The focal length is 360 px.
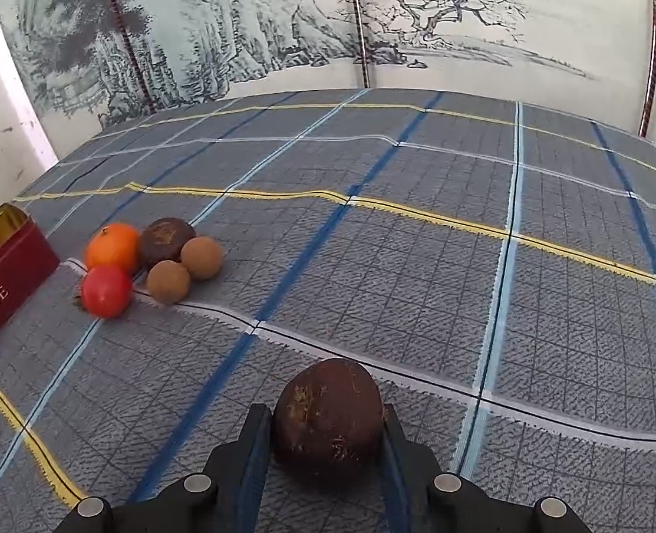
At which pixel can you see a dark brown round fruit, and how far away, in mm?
[329,418], 97 mm

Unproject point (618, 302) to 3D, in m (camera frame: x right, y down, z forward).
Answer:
(0.154, 0.012, 0.146)

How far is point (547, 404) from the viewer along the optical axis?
0.380 ft

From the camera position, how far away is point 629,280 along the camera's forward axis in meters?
0.16

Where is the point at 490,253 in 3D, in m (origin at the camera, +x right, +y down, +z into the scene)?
(0.088, -0.009, 0.184)

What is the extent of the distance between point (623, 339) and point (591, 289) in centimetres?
3.4

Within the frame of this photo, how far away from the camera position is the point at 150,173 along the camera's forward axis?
35.0cm

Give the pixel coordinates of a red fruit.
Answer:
(106, 290)

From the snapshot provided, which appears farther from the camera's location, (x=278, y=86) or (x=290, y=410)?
(x=278, y=86)

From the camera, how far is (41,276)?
0.764ft

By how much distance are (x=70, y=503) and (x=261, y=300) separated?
0.447 ft

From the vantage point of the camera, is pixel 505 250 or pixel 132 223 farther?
pixel 132 223

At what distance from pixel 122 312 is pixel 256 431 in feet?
0.45

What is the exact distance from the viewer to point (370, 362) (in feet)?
0.47

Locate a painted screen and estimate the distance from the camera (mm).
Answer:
[318, 8], 513 mm

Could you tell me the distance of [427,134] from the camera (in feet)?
1.04

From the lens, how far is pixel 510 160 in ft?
0.88

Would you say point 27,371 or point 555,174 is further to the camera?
point 555,174

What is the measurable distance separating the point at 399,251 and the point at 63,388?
0.20m

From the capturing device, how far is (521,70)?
0.46m
